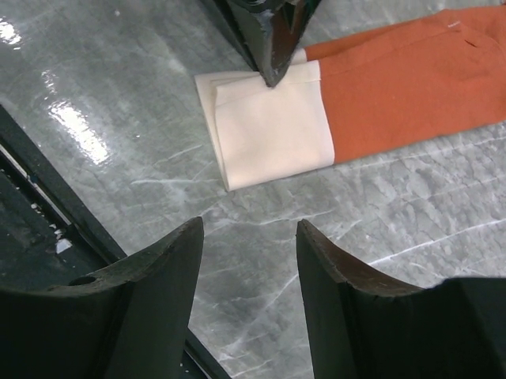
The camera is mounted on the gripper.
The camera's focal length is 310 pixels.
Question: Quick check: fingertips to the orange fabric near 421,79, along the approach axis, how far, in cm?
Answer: 12.1 centimetres

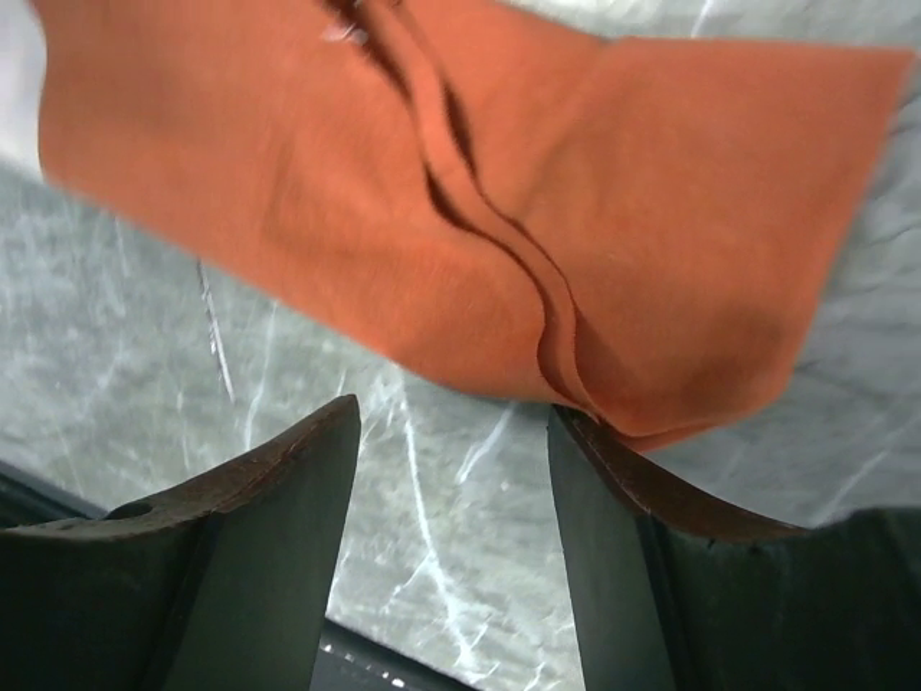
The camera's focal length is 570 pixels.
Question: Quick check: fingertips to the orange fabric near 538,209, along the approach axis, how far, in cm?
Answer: 1.9 centimetres

